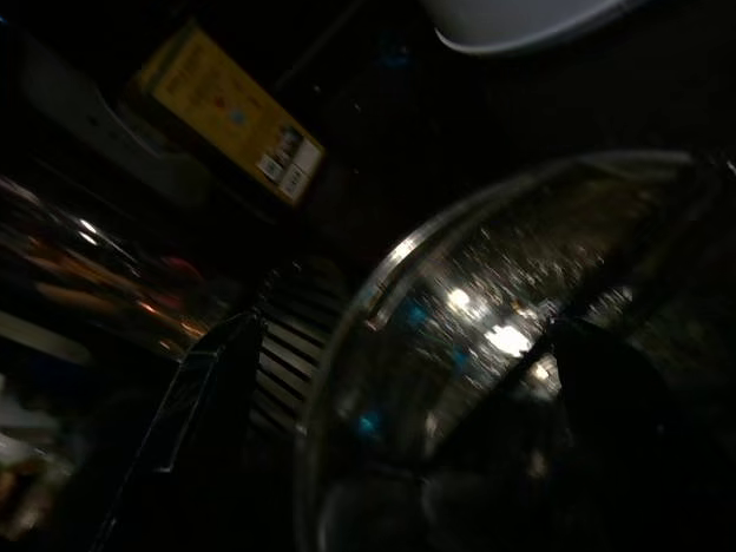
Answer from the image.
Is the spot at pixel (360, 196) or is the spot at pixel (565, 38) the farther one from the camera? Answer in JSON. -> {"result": "spot at pixel (360, 196)"}
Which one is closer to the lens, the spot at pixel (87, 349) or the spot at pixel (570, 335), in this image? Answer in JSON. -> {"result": "spot at pixel (570, 335)"}
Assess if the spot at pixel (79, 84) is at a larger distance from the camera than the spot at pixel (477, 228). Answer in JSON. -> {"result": true}
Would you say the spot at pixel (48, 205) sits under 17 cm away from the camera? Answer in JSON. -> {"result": false}
